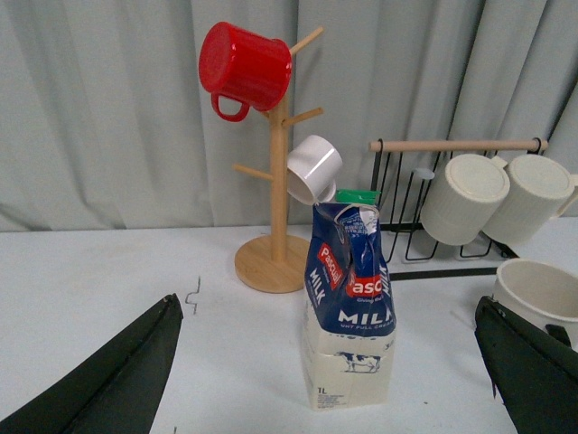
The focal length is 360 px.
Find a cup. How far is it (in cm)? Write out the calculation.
Pixel: (246, 67)
Edges: (198, 62), (285, 90)
Size in the image = sqrt((285 - 198)^2 + (90 - 62)^2) = 91 px
Actual size: about 9.3 cm
Depth = focal length * actual size / size in the image = 360 * 9.3 / 91 = 36.8 cm
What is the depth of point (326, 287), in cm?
29.2
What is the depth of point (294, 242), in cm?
55.1
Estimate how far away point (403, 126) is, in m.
0.529
